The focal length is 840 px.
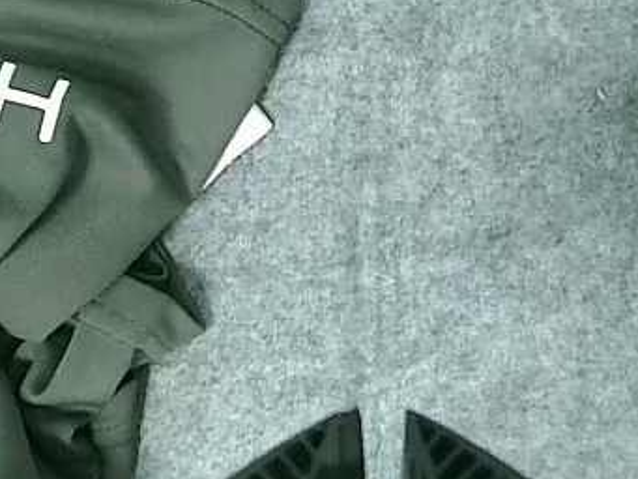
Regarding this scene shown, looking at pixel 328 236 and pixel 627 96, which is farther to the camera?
pixel 328 236

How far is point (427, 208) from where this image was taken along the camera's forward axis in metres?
0.247

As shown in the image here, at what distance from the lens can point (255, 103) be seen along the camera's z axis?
255 mm

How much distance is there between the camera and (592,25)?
23.6 centimetres

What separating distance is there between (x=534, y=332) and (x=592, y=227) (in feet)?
0.113

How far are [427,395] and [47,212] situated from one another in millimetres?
117

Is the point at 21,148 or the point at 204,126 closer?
the point at 21,148

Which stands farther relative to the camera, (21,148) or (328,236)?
(328,236)

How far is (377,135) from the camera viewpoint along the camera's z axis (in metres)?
0.251

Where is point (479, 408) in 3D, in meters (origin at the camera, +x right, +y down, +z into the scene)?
(0.047, 0.050, 0.244)

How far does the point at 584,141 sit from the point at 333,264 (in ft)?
0.268

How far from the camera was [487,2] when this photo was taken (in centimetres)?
24.3

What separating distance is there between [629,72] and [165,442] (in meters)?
0.178

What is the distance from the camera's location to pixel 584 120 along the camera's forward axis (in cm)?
23.6

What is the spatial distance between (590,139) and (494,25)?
0.043 meters

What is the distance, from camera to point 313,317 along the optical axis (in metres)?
0.256

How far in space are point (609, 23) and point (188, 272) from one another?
0.473 ft

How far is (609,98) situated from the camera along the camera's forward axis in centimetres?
23.5

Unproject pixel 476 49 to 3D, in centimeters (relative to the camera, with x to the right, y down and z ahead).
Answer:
(4.5, -5.5, 24.3)

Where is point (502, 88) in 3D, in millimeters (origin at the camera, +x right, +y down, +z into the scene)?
(53, -43, 242)

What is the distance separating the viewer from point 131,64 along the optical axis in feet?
0.811
